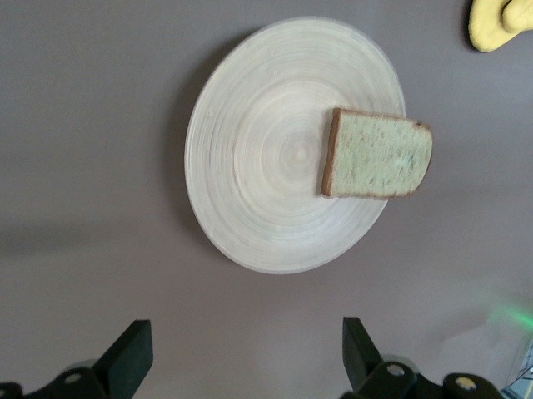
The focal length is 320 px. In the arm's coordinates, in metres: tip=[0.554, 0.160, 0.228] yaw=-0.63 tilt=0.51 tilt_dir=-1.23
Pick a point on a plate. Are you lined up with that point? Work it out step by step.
Plate: pixel (258, 133)
Where the gripper would land: (171, 192)
Error right in the image ≈ 0.105 m
Error up in the image ≈ 0.058 m
Image right, in the arm's axes = (cos(yaw), sin(yaw)) = (cos(-0.63), sin(-0.63)) = (0.808, -0.589)
Image up, in the arm's axes = (-sin(yaw), cos(yaw)) = (0.589, 0.808)
Move = error right × image right + error up × image up = 0.105 × (0.808, -0.589) + 0.058 × (0.589, 0.808) = (0.119, -0.015) m
Target = tip + move = (0.554, 0.160) + (0.119, -0.015) = (0.673, 0.145) m
Length of the move = √(0.119² + (-0.015)²) = 0.120 m
Lined up (within 0.02 m)? 0.120 ≥ 0.02, so no
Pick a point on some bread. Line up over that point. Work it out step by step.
Bread: pixel (378, 153)
Where the gripper would land: (171, 192)
Error right in the image ≈ 0.259 m
Error up in the image ≈ 0.025 m
Image right, in the arm's axes = (cos(yaw), sin(yaw)) = (cos(-0.63), sin(-0.63)) = (0.808, -0.589)
Image up, in the arm's axes = (-sin(yaw), cos(yaw)) = (0.589, 0.808)
Move = error right × image right + error up × image up = 0.259 × (0.808, -0.589) + 0.025 × (0.589, 0.808) = (0.224, -0.132) m
Target = tip + move = (0.554, 0.160) + (0.224, -0.132) = (0.778, 0.028) m
Length of the move = √(0.224² + (-0.132)²) = 0.260 m
Lined up before the move (within 0.02 m)? 0.260 ≥ 0.02, so no
